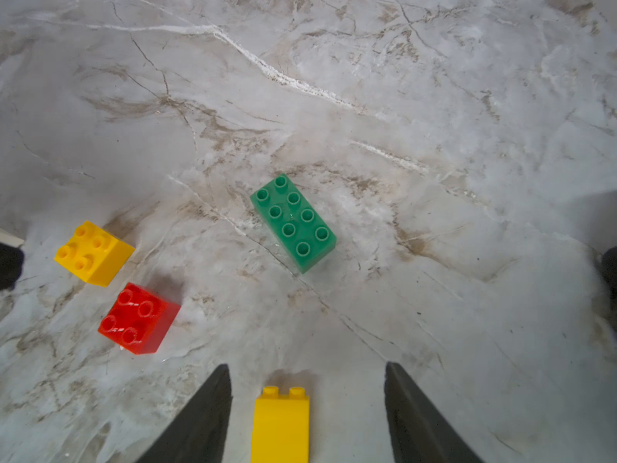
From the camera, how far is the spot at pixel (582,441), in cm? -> Roughly 15.3 cm.
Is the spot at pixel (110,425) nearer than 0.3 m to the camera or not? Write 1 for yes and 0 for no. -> 1
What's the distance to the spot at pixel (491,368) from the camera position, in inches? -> It's about 6.6 in away.
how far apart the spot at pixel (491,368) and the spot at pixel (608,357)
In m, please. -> Close to 0.076 m.
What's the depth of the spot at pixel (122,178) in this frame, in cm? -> That's 22.1 cm.
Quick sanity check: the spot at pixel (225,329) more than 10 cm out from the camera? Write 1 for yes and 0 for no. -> 1
